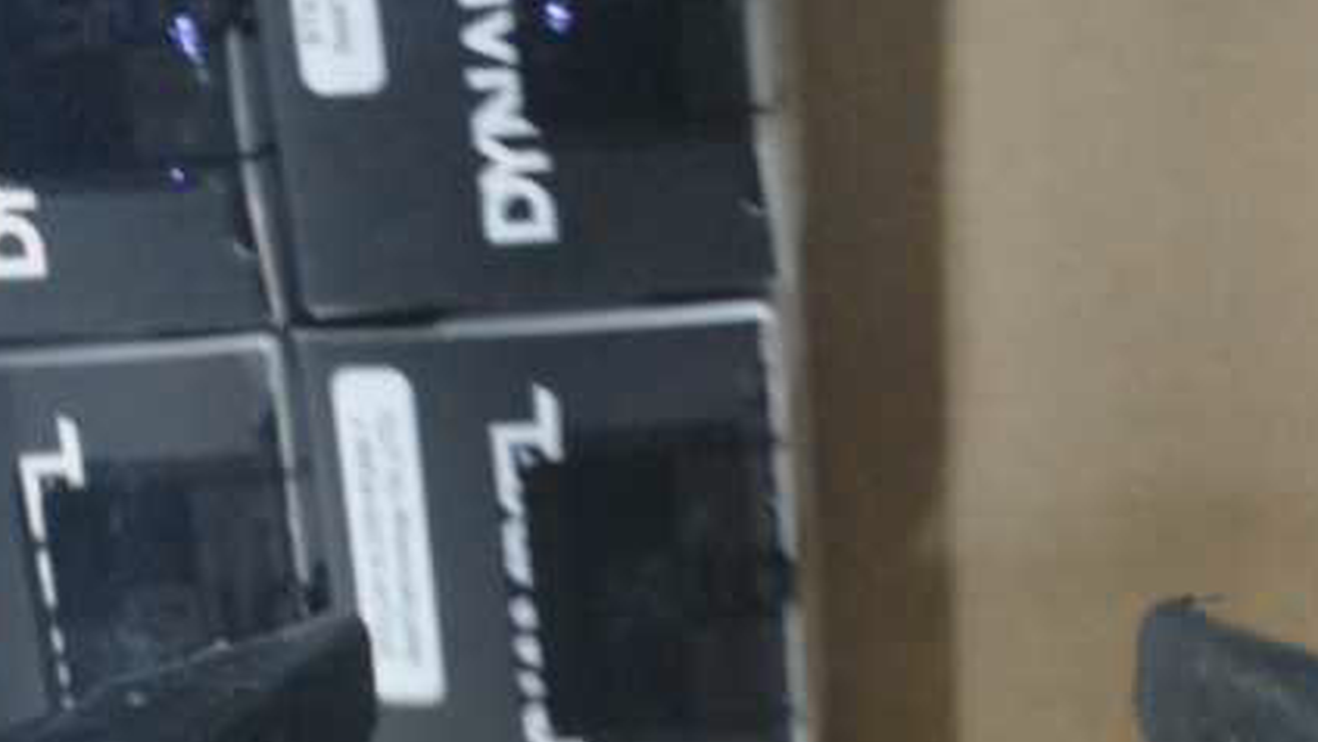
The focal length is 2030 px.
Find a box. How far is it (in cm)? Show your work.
Position in the image: (559, 515)
Endpoints: (360, 608), (795, 579)
Size in the image = sqrt((795 - 360)^2 + (608 - 579)^2) = 436 px
Actual size: about 4.5 cm
Depth = focal length * actual size / size in the image = 2030 * 4.5 / 436 = 21.0 cm
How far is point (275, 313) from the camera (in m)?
0.201
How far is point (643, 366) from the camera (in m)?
0.199
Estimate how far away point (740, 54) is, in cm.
18.9
